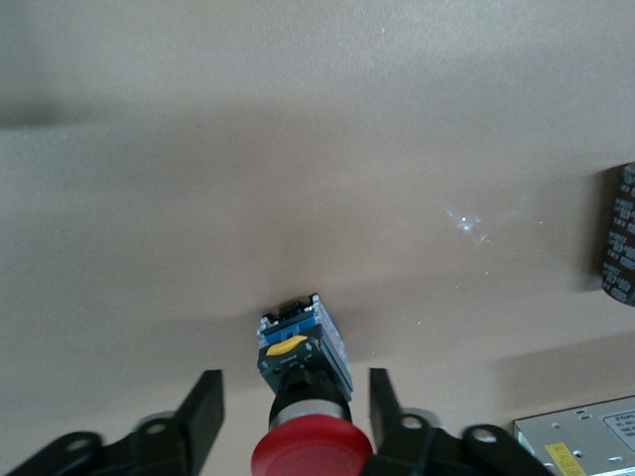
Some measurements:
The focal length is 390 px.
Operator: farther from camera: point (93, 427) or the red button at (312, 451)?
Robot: point (93, 427)
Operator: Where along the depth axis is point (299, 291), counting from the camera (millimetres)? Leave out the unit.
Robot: 176
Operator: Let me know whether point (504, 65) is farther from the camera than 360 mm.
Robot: nope
